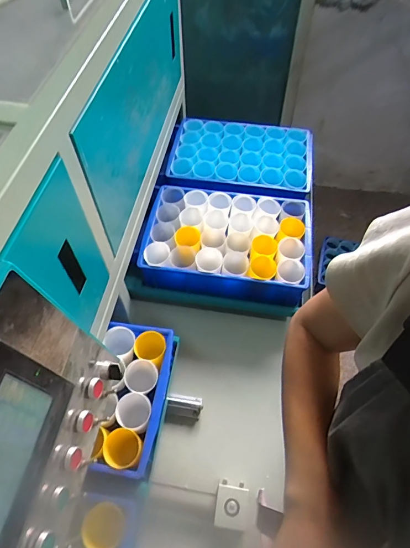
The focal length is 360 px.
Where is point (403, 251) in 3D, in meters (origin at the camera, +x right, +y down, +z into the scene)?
(0.144, -0.016, 0.258)

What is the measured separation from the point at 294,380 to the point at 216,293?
466 mm

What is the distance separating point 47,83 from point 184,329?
0.61m

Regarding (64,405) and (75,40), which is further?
(75,40)

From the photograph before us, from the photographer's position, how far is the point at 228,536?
0.65 meters

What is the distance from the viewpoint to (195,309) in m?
0.94

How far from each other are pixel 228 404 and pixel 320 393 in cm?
46.4

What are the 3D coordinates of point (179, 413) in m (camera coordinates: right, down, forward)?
(-0.056, 0.312, 0.795)

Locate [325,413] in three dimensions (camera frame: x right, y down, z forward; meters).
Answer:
(0.134, 0.154, 0.395)

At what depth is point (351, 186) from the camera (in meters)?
2.25

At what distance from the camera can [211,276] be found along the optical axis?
0.83m

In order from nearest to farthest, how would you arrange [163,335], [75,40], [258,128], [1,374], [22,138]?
[1,374], [22,138], [75,40], [163,335], [258,128]

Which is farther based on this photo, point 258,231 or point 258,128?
point 258,128

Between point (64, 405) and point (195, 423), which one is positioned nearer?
point (64, 405)

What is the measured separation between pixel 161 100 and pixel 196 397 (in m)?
0.73

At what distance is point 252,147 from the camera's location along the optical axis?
1.08 meters

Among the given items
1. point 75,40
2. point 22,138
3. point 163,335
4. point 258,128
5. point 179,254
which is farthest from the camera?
point 258,128

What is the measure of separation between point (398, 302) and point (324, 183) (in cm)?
208.9

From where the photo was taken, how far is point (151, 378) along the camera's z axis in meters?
0.76

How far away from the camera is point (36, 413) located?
0.39 metres

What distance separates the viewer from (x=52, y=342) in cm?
42.7

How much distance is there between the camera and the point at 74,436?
0.46 meters

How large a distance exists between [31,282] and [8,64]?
1.117 feet
